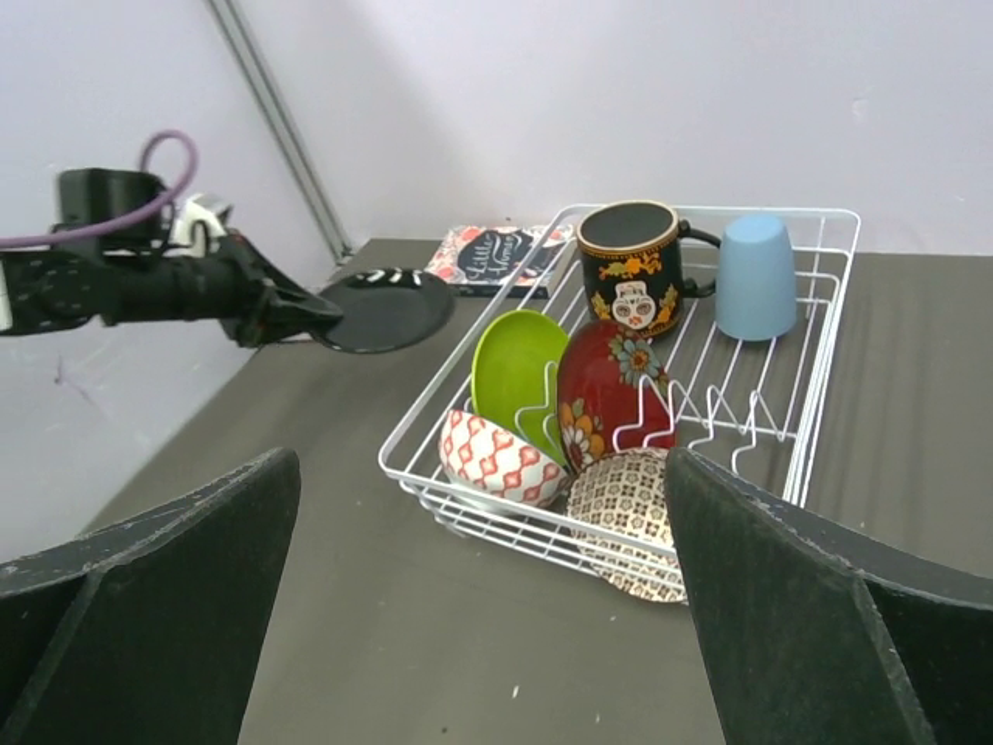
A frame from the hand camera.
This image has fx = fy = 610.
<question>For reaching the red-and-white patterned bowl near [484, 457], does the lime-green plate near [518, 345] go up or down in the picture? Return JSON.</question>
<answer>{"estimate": "down"}</answer>
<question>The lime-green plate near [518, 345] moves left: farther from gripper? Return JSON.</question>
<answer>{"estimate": false}</answer>
